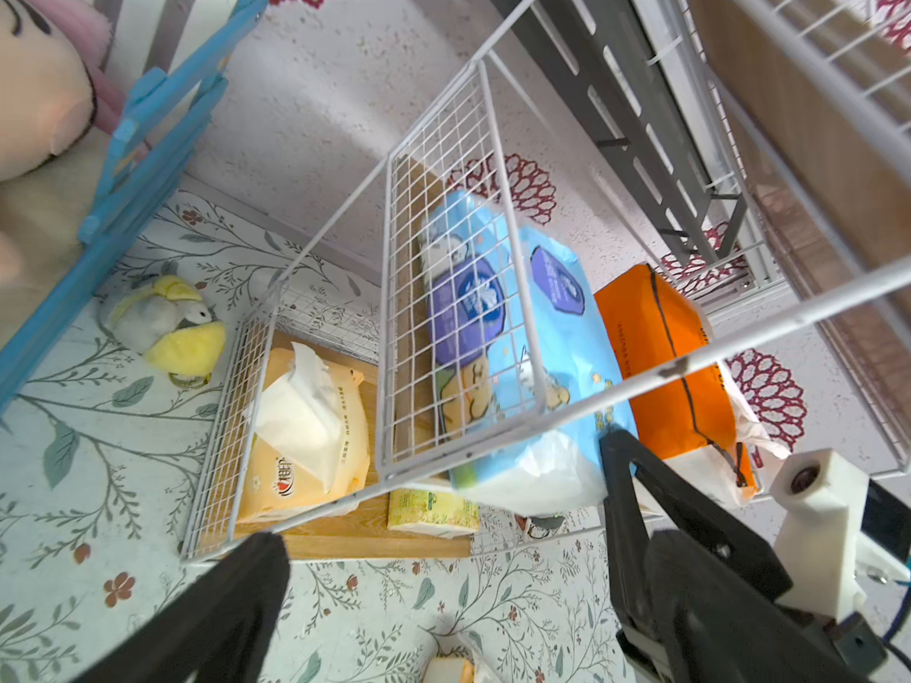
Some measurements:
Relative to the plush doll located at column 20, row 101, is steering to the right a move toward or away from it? away from
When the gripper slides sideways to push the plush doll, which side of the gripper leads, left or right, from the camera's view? left
